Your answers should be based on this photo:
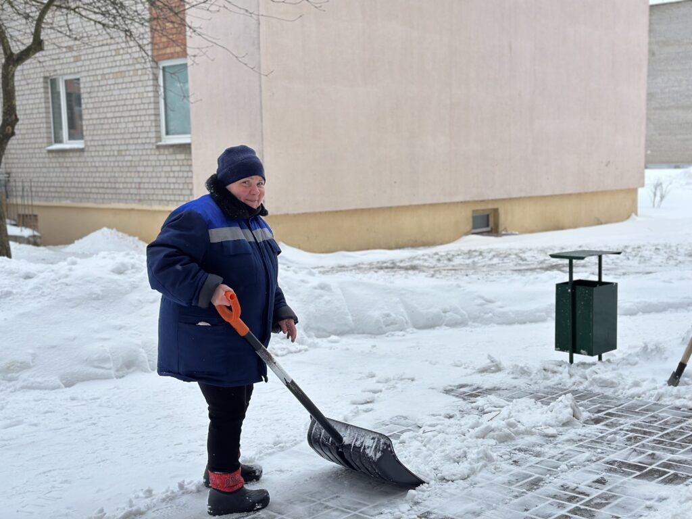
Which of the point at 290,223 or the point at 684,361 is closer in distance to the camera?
the point at 684,361

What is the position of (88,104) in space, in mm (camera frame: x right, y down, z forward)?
(-4785, -2886, 15133)

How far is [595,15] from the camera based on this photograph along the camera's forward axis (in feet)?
61.7

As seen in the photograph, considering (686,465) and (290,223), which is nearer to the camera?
(686,465)

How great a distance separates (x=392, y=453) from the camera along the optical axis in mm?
3873

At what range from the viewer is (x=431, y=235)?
51.9ft

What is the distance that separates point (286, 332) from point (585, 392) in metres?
2.57

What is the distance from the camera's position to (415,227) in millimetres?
15500

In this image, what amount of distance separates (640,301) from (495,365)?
3.28 meters

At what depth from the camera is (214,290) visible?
11.2 feet

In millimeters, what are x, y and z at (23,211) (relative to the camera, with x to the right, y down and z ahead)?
(-6678, -1000, 16828)

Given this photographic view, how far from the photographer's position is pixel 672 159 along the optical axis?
134 ft

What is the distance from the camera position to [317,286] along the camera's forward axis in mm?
8062

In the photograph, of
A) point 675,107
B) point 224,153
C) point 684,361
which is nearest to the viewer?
point 224,153

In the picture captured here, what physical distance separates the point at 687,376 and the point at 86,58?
12552 millimetres

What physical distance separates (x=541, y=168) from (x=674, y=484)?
47.8 feet

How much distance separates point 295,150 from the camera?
13211 mm

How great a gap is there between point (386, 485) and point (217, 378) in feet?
3.43

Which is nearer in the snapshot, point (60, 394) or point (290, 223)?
point (60, 394)

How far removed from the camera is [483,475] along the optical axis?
160 inches

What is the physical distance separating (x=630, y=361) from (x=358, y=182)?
843 centimetres

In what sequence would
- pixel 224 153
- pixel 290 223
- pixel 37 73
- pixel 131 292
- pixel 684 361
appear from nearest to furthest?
pixel 224 153, pixel 684 361, pixel 131 292, pixel 290 223, pixel 37 73

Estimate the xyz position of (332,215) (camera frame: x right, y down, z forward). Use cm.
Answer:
(-23, -76, 1409)
